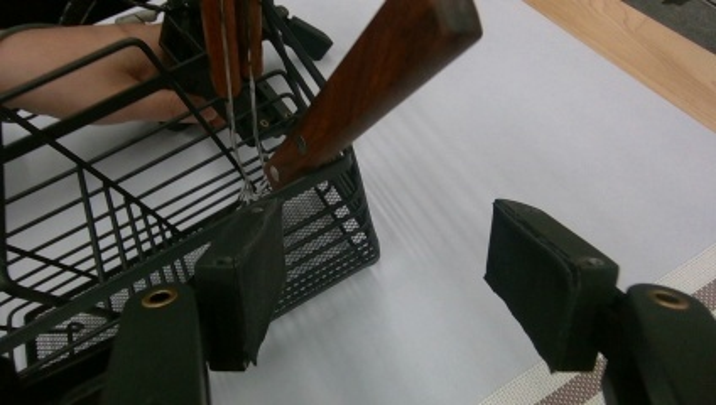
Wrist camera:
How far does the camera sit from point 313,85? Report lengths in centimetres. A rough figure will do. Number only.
31
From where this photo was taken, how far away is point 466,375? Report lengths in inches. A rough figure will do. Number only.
8
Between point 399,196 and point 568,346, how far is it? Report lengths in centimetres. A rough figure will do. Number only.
19
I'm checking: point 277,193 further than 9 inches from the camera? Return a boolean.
false
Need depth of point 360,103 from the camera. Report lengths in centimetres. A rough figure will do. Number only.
8
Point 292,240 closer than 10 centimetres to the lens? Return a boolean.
false
